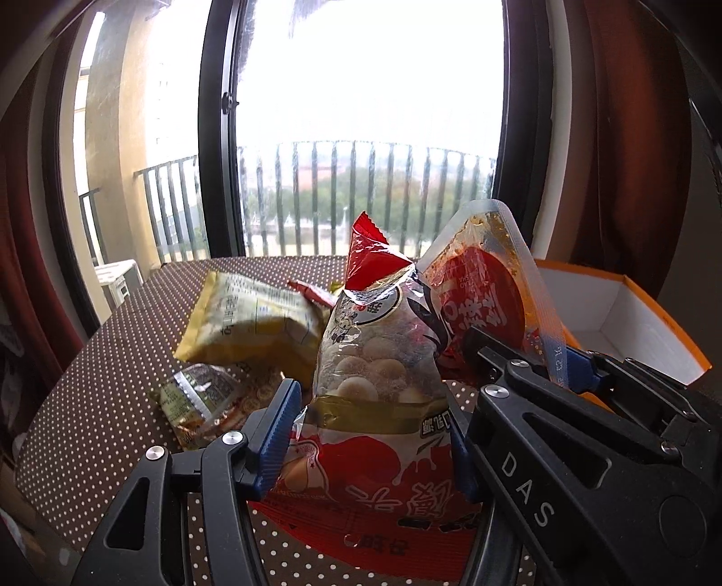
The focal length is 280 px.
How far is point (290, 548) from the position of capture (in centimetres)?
13.8

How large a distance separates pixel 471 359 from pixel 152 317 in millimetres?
449

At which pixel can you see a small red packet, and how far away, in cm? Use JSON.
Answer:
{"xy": [312, 290], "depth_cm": 30.6}

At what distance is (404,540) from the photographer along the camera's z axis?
7.7cm

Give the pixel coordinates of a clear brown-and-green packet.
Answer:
[203, 401]

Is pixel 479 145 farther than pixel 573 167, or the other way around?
pixel 479 145

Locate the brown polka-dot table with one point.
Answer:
[90, 406]

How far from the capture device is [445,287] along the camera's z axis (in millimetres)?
130

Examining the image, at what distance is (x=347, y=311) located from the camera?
0.350 ft

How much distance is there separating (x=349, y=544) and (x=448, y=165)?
77.3cm

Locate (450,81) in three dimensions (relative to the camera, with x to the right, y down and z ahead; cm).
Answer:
(21.6, -59.4, 50.1)

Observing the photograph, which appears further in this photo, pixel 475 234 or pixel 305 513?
pixel 475 234

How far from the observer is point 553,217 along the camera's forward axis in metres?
0.564

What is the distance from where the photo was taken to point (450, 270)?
129 millimetres

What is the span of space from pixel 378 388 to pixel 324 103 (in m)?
0.710

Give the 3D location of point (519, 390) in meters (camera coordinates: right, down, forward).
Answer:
(0.044, 0.022, 0.069)

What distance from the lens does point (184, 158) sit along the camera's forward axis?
1.592 meters

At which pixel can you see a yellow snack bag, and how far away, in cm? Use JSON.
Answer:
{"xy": [253, 324], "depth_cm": 23.0}

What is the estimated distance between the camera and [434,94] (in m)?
0.526

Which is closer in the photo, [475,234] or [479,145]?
[475,234]

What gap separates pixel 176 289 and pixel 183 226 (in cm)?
204.9
